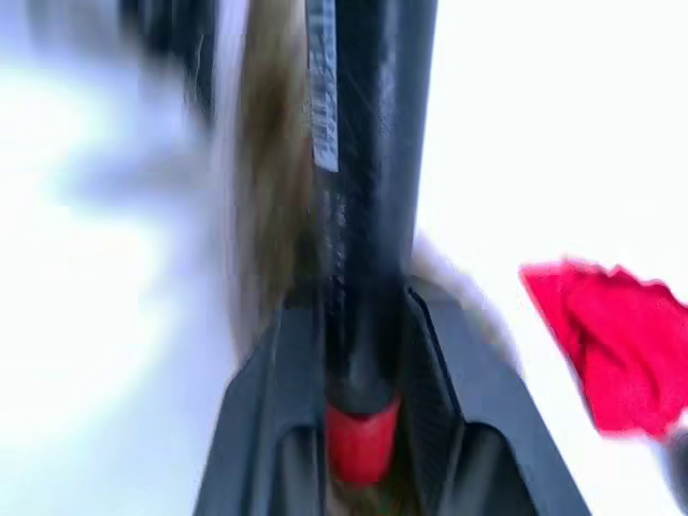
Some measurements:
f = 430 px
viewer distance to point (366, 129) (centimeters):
6.6
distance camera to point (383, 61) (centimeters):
6.1
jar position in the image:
Not in frame
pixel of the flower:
Not in frame
